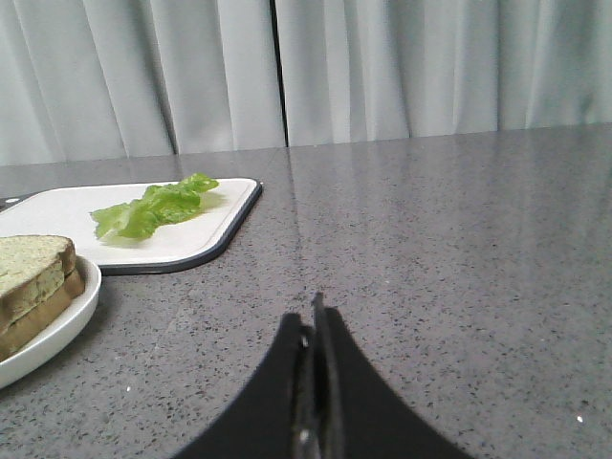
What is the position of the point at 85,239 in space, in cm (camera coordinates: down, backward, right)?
(2.1, -46.1, -21.1)

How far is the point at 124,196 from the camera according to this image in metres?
0.584

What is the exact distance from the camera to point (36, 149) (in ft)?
2.742

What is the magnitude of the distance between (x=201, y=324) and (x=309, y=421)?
23.5 centimetres

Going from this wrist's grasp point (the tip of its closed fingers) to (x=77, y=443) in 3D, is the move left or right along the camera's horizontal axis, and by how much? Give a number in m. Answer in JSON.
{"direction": "left", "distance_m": 0.112}

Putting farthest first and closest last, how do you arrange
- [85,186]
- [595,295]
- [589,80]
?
[589,80], [85,186], [595,295]

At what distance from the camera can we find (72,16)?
74.4 centimetres

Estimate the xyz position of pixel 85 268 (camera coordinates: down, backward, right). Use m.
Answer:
(0.040, -0.377, -0.173)

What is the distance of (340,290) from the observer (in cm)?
33.8

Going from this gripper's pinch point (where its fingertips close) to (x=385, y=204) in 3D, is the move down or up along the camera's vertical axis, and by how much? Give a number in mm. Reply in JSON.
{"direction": "up", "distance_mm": 47}

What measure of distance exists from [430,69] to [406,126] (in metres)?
0.092

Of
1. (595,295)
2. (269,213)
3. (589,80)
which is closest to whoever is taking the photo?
(595,295)

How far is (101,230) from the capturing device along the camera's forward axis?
44.4cm

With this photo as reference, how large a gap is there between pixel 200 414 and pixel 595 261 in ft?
0.947

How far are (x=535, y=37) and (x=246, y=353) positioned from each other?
0.637m

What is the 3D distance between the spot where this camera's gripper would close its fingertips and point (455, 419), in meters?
0.139

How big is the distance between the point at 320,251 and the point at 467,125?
1.480ft

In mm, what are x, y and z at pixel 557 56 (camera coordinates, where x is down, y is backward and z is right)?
(-233, -687, 367)

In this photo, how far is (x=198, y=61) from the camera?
0.761 meters

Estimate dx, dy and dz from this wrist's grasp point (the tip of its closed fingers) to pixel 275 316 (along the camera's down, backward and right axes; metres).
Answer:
(0.034, -0.197, -0.021)

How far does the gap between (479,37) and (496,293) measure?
1.621 feet

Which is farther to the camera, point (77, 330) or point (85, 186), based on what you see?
point (85, 186)

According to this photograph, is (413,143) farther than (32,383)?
Yes

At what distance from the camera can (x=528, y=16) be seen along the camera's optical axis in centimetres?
67.2

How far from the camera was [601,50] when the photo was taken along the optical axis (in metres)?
0.681

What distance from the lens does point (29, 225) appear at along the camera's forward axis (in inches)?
20.37
